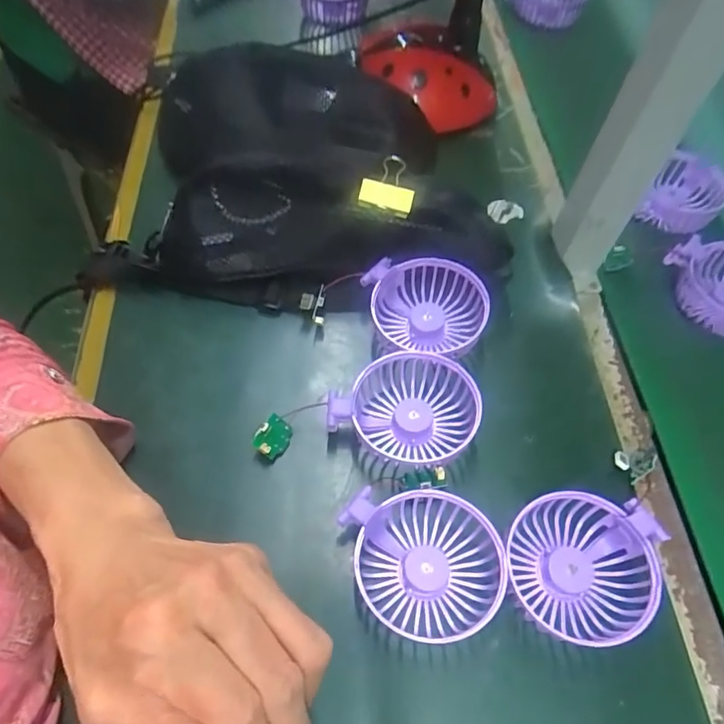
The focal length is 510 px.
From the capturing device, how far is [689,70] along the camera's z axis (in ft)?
1.124

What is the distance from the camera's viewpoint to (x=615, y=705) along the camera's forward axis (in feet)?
0.911

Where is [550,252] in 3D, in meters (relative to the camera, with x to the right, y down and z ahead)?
(0.164, -0.090, 0.472)

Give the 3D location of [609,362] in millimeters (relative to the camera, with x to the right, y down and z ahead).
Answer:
(199, 5, 423)

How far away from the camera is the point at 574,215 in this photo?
444mm

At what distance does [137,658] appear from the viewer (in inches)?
6.33

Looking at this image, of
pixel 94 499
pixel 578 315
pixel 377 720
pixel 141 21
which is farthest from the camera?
pixel 141 21

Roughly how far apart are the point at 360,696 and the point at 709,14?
432mm

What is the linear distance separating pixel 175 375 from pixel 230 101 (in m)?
0.285

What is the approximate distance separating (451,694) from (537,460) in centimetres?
17.1

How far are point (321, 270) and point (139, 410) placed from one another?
0.605ft

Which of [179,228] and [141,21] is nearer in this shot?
[179,228]

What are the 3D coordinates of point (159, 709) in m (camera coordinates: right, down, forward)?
(-0.077, 0.134, 0.177)

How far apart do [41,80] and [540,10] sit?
739 millimetres

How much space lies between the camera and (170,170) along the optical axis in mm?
539

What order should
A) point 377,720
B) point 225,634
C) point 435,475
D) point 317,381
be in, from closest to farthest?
point 225,634, point 377,720, point 435,475, point 317,381

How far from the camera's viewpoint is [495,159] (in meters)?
0.569

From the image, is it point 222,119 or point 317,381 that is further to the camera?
point 222,119

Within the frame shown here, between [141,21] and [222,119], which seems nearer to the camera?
[222,119]

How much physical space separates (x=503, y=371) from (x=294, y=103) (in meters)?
0.323

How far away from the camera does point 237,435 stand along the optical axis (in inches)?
14.58

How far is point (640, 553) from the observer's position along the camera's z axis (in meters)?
0.311

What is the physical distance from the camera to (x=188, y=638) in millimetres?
167
